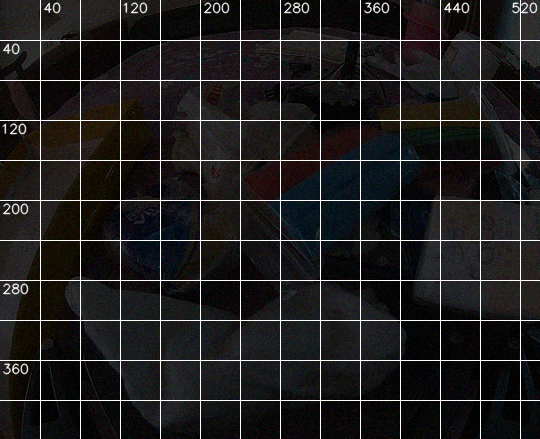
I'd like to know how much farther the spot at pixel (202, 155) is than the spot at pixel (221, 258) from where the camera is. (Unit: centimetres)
Something like 4.8 centimeters.
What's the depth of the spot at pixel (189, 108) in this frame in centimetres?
Somewhere near 14.0 centimeters.
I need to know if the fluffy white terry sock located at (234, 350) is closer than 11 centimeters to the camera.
Yes.
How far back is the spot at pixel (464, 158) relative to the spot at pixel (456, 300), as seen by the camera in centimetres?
Approximately 4.1 centimeters.
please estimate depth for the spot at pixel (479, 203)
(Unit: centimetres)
7.4 centimeters, roughly.
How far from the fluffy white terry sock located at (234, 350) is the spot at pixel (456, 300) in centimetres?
My estimate is 7.7 centimeters.
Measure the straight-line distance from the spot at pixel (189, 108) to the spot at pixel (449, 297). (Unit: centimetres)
Estimated: 17.3 centimeters.
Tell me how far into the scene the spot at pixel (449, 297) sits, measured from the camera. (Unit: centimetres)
6.5 centimeters, roughly.
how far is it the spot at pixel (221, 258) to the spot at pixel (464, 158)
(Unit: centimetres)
Around 14.5 centimeters, point to point.
